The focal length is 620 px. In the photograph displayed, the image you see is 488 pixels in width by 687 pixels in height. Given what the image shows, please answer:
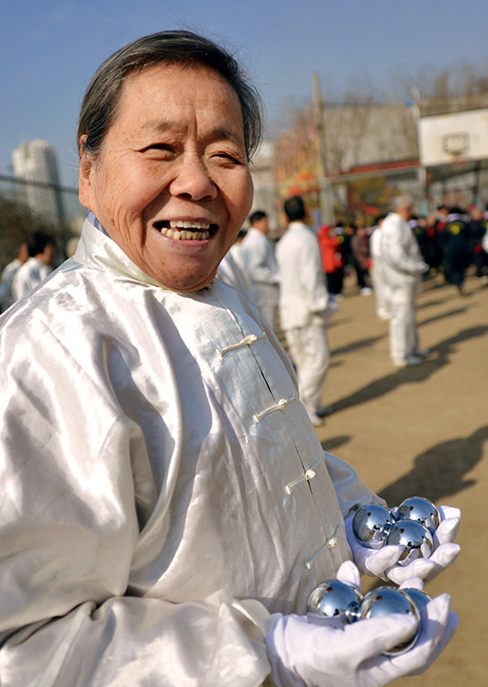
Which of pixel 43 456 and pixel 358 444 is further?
pixel 358 444

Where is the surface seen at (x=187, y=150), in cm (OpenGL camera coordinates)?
(-10, 34, -110)

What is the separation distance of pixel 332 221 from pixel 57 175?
32.2ft

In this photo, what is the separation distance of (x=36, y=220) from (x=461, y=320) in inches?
286

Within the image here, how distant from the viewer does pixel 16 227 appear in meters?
9.76

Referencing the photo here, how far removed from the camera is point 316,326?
5814 millimetres

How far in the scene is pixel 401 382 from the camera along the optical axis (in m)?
6.83

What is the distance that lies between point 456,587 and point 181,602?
2.38 metres

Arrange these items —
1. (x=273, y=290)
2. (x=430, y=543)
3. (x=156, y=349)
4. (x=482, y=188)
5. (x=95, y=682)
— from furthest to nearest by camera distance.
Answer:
(x=482, y=188) > (x=273, y=290) > (x=430, y=543) > (x=156, y=349) > (x=95, y=682)

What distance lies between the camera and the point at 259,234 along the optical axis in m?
7.25

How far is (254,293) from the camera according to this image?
682 cm

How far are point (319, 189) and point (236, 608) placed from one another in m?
23.2

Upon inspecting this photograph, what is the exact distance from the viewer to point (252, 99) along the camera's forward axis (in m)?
1.32

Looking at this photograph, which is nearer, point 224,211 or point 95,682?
point 95,682

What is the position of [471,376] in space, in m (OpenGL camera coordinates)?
(2.48, -0.36, -6.73)

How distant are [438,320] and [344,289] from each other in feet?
19.9

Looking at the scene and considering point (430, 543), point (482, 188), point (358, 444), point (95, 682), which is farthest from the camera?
point (482, 188)

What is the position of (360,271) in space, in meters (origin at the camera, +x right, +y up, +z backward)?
(2.78, 1.72, -14.75)

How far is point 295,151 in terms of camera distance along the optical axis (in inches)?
1081

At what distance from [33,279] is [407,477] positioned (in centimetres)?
432

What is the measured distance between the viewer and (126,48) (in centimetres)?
112

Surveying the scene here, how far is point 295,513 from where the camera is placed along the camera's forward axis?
1138 mm
